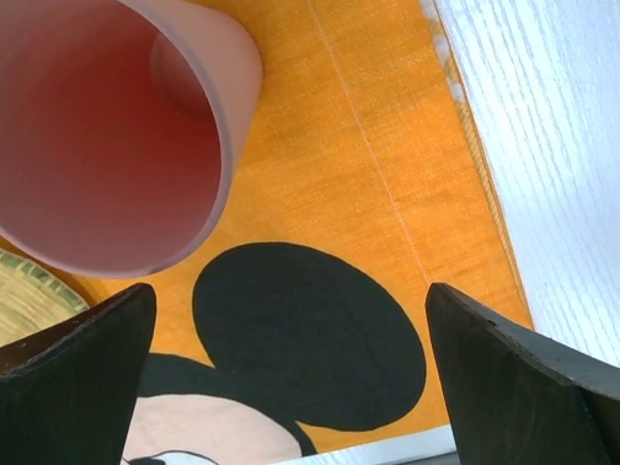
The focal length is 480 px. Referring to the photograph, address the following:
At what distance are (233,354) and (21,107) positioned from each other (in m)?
0.215

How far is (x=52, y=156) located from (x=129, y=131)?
0.048m

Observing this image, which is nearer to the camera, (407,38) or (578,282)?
(407,38)

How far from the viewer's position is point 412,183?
25.8cm

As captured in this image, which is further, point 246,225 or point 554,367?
point 246,225

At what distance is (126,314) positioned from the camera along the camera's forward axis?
0.123m

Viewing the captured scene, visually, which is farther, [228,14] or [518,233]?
[518,233]

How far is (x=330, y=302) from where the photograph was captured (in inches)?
11.75

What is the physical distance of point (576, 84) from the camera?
0.752 feet

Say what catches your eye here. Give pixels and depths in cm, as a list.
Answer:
- pink cup (94,123): 18.9 cm

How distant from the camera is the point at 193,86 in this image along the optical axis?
0.247 meters

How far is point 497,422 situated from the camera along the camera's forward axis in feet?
0.322

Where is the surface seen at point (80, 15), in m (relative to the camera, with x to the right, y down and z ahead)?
(-0.078, -0.074, 0.160)

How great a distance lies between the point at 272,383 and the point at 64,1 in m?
0.265

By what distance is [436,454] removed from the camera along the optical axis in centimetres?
35.6

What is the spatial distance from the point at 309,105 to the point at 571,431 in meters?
0.201

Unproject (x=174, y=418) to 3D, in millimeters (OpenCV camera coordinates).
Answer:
(-103, 141, 363)

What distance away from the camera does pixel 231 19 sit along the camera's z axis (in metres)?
0.224
